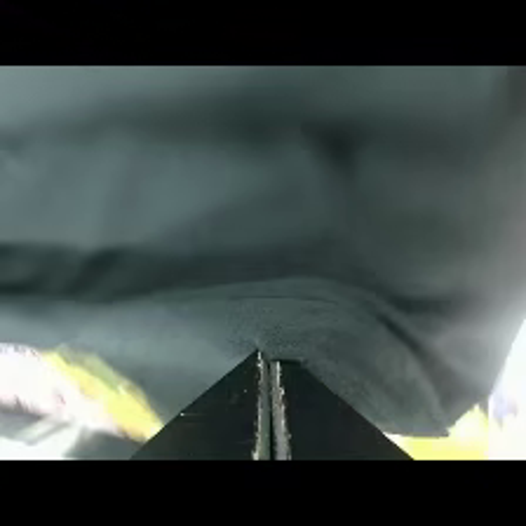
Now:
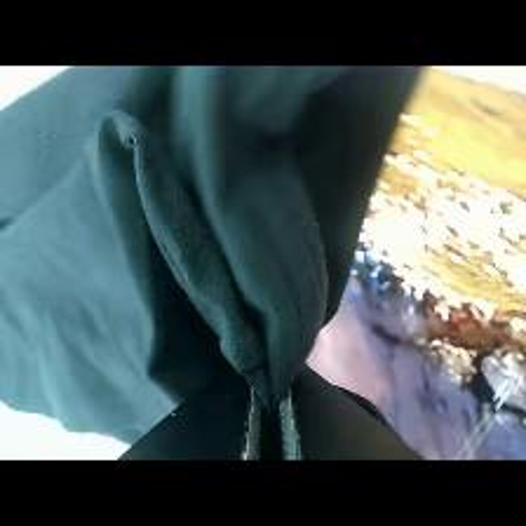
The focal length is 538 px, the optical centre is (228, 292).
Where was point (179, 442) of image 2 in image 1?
on the gripper
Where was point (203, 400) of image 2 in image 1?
on the gripper
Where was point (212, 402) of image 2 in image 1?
on the gripper
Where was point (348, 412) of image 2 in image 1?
on the gripper
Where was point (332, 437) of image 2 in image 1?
on the gripper
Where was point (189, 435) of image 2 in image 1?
on the gripper
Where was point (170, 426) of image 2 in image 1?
on the gripper
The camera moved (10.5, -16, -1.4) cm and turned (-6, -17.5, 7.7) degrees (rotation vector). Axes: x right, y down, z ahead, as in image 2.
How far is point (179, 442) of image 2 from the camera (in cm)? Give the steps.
Same point in image 1: it moves with the camera, so can't triangulate
Depth ~ 10.9 cm
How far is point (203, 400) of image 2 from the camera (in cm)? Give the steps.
Same point in image 1: it moves with the camera, so can't triangulate
Depth ~ 13.1 cm
